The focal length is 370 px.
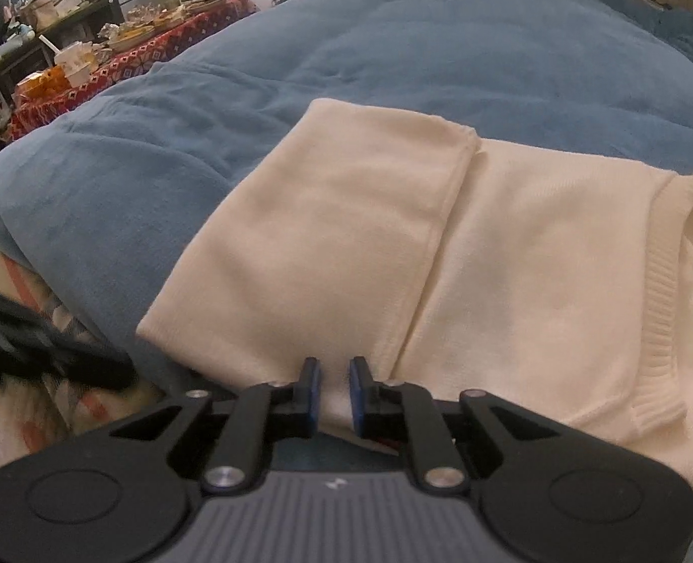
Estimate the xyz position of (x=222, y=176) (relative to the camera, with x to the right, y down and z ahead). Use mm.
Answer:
(-89, -76, 252)

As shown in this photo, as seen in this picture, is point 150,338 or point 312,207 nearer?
point 150,338

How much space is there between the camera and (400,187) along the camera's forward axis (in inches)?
7.82

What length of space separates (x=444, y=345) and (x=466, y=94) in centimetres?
25.1

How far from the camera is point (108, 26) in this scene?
3.309 ft

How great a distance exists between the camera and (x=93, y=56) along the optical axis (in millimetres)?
836

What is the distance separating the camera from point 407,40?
42.1cm

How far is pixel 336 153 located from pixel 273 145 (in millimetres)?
97

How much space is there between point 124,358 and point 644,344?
0.750ft

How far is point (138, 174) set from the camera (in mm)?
241

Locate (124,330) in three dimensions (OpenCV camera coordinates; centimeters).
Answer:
(-12.7, 2.8, 18.6)

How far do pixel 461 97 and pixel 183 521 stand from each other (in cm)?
34.1

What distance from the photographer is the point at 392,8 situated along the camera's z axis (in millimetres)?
576

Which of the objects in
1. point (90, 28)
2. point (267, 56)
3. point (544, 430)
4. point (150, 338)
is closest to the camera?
point (544, 430)

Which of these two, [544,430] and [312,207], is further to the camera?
[312,207]

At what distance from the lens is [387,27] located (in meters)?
0.48

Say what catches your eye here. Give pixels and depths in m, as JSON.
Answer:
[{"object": "cream knitted garment", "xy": [400, 248], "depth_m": 0.177}, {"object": "blue blanket", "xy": [299, 72], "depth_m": 0.409}, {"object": "red patterned cloth", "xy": [114, 66], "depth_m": 0.855}]

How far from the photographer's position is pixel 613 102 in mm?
251
